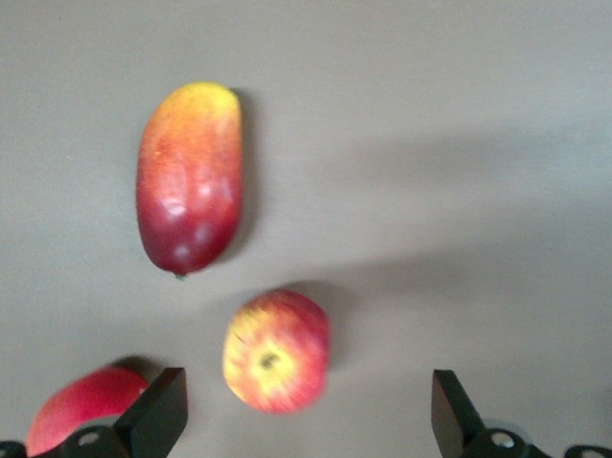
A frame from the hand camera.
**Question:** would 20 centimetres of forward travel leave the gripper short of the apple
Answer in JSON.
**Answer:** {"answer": false}

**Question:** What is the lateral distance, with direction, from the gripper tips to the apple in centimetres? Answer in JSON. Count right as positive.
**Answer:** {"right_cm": -2.4}

